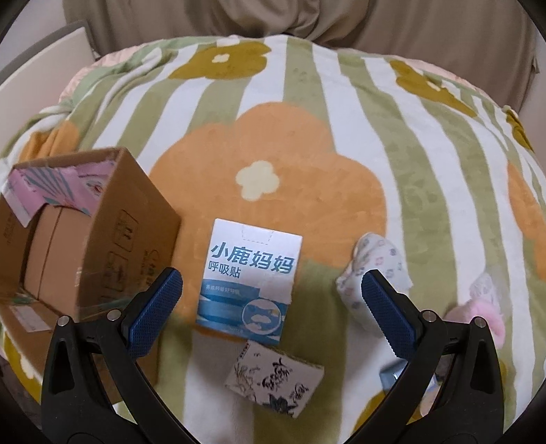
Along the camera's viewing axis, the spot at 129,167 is 11.2 centimeters out.
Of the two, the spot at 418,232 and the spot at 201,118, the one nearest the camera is the spot at 418,232.
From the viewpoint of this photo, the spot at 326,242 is 18.4 centimeters away.
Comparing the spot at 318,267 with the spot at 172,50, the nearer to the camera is the spot at 318,267.
